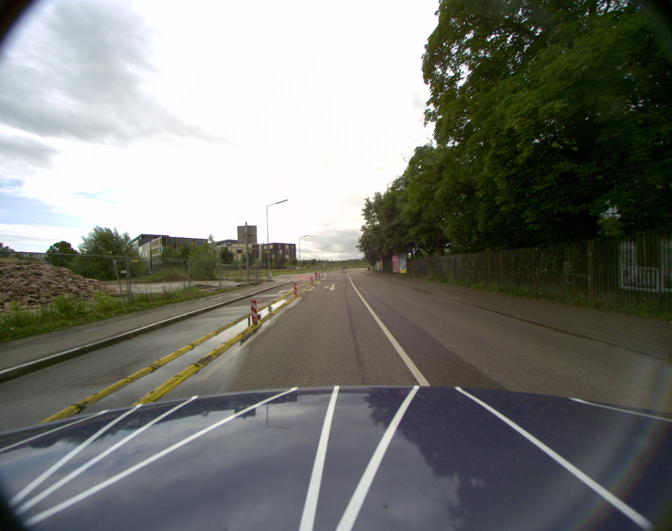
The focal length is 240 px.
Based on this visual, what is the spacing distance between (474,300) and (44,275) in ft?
67.8

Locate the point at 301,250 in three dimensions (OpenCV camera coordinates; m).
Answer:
(-8.39, -4.00, 54.56)

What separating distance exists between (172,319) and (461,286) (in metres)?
13.7

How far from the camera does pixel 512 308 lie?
25.4 feet

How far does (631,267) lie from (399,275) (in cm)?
2285

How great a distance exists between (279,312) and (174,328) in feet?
10.7

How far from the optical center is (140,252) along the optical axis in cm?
4782

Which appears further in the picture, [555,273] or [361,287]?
[361,287]

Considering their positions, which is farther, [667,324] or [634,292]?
[634,292]

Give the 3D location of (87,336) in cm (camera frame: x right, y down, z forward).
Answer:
(-645, 177, 610)

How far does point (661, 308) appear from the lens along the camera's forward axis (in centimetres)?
556

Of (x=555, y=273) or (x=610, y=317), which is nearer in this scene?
(x=610, y=317)

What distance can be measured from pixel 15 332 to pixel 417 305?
11.6 m

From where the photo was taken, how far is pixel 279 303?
1140 cm

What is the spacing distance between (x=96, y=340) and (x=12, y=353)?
124cm

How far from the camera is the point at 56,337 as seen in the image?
5902 millimetres

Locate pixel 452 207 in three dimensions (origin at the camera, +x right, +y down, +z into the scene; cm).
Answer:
(470, -249, 965)

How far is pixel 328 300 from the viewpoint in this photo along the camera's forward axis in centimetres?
1133

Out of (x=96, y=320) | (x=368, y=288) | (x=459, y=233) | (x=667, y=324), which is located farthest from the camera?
(x=368, y=288)

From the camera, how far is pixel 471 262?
1368cm

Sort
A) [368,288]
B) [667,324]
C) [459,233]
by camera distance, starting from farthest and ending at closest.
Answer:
[368,288]
[459,233]
[667,324]

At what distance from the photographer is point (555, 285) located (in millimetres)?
8367

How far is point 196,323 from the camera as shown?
7786 mm
